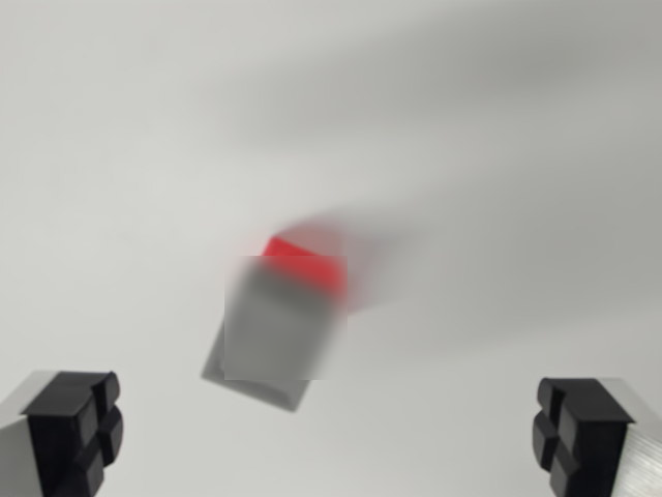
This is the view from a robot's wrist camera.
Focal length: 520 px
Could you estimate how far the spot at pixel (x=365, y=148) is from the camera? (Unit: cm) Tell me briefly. Relative to the camera, the spot at pixel (x=365, y=148) sits at a depth of 35.0 centimeters.
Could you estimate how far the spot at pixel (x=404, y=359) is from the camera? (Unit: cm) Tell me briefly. Relative to the camera, the spot at pixel (x=404, y=359) sits at a depth of 39.0 centimeters.
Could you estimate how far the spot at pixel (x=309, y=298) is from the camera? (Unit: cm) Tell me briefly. Relative to the camera, the spot at pixel (x=309, y=298) sits at a depth of 29.4 centimeters.
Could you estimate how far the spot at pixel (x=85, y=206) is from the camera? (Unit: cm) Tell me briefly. Relative to the camera, the spot at pixel (x=85, y=206) sits at a depth of 36.0 centimeters.
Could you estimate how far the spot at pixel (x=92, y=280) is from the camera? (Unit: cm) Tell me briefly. Relative to the camera, the spot at pixel (x=92, y=280) sits at a depth of 37.4 centimeters.
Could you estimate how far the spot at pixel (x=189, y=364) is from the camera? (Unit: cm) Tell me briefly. Relative to the camera, the spot at pixel (x=189, y=364) sits at a depth of 39.1 centimeters.
